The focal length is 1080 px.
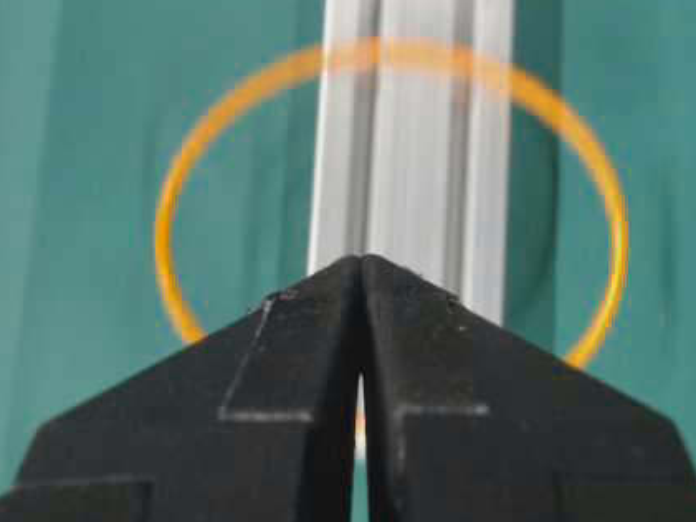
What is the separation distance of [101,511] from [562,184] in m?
0.305

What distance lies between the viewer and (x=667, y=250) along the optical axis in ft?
1.176

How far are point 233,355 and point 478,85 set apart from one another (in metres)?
0.245

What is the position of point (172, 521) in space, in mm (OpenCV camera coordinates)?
(-12, 17, 71)

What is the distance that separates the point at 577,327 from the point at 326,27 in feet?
0.419

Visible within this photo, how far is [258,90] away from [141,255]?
0.067m

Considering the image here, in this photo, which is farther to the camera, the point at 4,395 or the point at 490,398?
the point at 4,395

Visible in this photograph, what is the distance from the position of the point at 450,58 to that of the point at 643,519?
272 mm

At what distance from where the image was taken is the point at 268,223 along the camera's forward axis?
35.3cm

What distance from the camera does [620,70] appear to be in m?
0.365

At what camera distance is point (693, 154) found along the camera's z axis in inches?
14.27

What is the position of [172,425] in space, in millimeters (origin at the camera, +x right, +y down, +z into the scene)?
(-14, 13, 83)

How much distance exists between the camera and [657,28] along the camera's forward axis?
0.367 m

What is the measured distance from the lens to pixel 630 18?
0.367 metres

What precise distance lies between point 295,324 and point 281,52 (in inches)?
10.25

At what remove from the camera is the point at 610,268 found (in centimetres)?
35.8

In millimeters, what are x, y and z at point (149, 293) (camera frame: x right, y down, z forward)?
(-64, 10, 349)

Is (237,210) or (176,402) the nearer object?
(176,402)

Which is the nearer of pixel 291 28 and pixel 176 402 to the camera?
pixel 176 402

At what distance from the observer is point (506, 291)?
35.5 centimetres

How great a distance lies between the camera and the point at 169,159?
1.159ft
